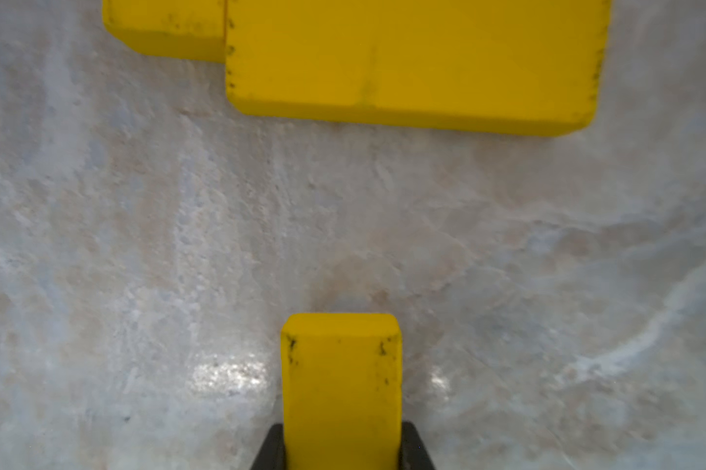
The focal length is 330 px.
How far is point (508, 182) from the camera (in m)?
0.10
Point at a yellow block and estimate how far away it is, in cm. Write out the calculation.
Location: (341, 351)
Edge pixels: (284, 430), (400, 430)
Size in pixels = 400 - 284 = 116 px
True size: about 2.9 cm
Distance = focal length * true size / size in pixels = 330 * 2.9 / 116 = 8.2 cm
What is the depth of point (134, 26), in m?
0.08
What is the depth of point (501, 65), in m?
0.08
